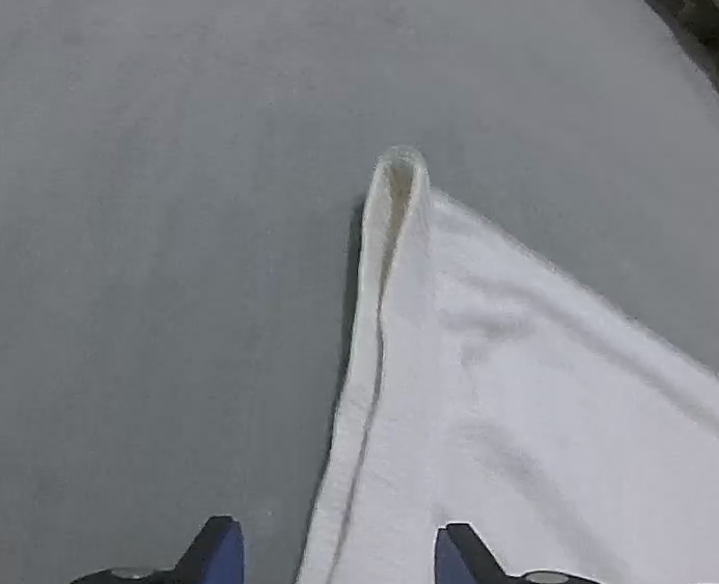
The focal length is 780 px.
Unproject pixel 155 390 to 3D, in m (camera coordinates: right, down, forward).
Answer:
(-0.051, 0.024, 0.189)

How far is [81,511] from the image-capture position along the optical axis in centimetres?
15.8

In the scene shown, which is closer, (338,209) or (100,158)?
(100,158)

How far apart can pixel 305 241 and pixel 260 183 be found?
0.092 ft

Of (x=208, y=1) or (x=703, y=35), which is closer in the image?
(x=208, y=1)

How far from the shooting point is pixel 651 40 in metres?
0.80

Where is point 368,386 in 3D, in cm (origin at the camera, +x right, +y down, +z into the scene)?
(0.3, 2.8, 22.8)

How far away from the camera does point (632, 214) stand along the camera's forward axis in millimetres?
425

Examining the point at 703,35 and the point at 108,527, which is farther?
the point at 703,35

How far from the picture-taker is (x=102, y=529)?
15.8 cm

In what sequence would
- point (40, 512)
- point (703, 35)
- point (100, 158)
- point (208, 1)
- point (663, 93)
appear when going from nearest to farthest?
point (40, 512)
point (100, 158)
point (208, 1)
point (663, 93)
point (703, 35)

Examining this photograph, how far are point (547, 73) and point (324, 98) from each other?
0.790ft

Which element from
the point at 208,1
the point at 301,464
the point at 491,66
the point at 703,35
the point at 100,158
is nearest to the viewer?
the point at 301,464

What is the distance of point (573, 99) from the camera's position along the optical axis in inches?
19.58

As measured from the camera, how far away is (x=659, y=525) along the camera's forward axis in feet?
0.85

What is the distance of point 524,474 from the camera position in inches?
9.39

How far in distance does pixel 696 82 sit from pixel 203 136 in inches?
28.19

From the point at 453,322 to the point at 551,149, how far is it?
0.623ft

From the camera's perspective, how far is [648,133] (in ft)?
1.80

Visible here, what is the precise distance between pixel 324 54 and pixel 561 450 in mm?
210

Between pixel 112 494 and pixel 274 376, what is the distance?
0.06 m

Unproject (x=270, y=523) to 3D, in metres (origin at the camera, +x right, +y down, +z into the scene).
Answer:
(-0.022, 0.056, 0.182)

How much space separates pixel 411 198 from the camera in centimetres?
29.8
